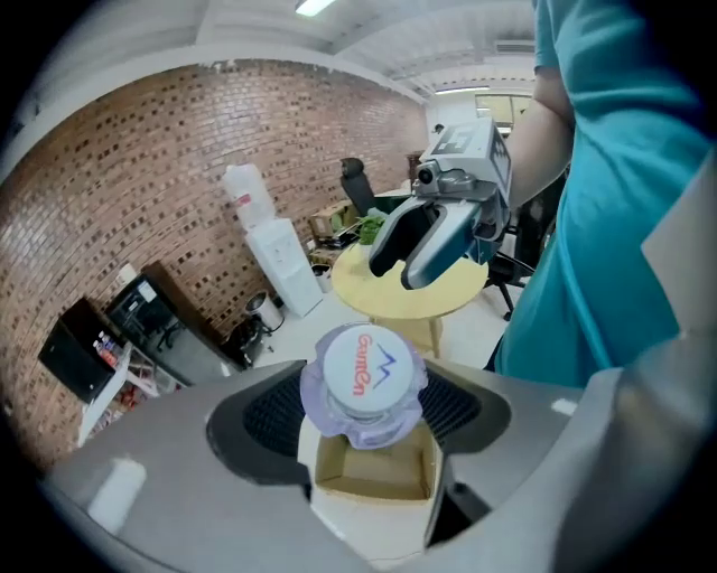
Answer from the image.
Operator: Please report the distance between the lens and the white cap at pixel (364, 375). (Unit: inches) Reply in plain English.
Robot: The white cap at pixel (364, 375) sits 2.5 inches from the camera.
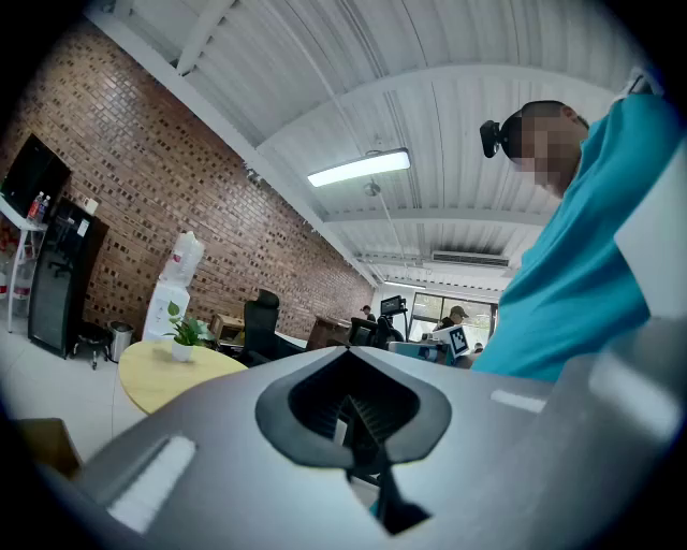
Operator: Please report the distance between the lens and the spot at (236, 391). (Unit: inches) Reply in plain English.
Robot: The spot at (236, 391) sits 2.1 inches from the camera.
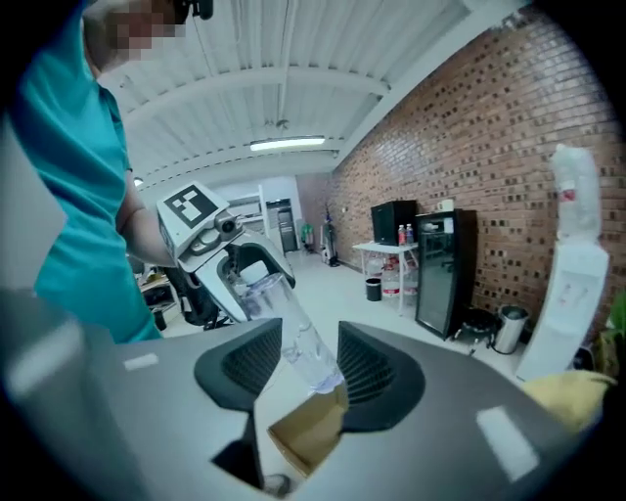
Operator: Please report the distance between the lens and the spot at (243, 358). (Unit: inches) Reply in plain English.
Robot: The spot at (243, 358) sits 2.5 inches from the camera.
